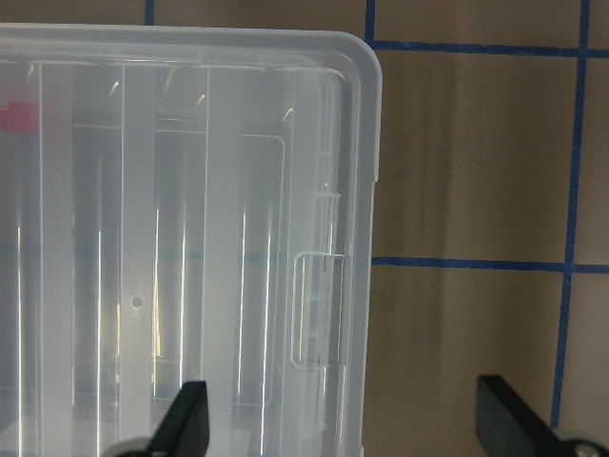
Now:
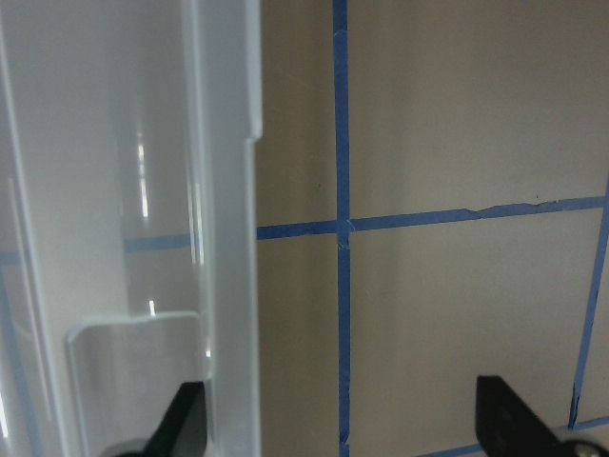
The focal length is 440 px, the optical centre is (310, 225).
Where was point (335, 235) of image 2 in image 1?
[561, 273]
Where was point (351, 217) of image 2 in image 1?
[574, 262]
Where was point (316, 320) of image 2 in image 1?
[542, 333]
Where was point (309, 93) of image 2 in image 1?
[554, 181]
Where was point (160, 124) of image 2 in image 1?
[464, 191]
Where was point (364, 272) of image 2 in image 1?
[580, 303]
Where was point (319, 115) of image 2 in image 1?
[559, 194]
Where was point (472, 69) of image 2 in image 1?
out of view
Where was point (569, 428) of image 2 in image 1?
out of view
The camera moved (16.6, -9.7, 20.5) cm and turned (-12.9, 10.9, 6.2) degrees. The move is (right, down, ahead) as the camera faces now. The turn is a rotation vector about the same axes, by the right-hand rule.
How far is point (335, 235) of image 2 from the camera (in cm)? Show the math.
Same point in image 1: (561, 273)
Lens distortion: small
Corrected for the turn = (561, 273) rotated by (12.9, -10.9, -6.2) degrees = (459, 152)
Parallax in x = 459 - 335 = 124 px
Pixels from centre = 459 - 310 = 149 px
Depth = (focal length × move right - pixels from centre × move ahead) / parallax = (440 × 16.6 - 149 × 20.5) / 124 = (7304 - 3054.5) / 124 = 4249.5 / 124 = 34.3 cm
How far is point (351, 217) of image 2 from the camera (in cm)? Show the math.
Same point in image 1: (574, 262)
Lens distortion: small
Corrected for the turn = (574, 262) rotated by (12.9, -10.9, -6.2) degrees = (470, 141)
Parallax in x = 470 - 351 = 119 px
Pixels from centre = 470 - 310 = 160 px
Depth = (focal length × move right - pixels from centre × move ahead) / parallax = (440 × 16.6 - 160 × 20.5) / 119 = (7304 - 3280) / 119 = 4024 / 119 = 33.8 cm
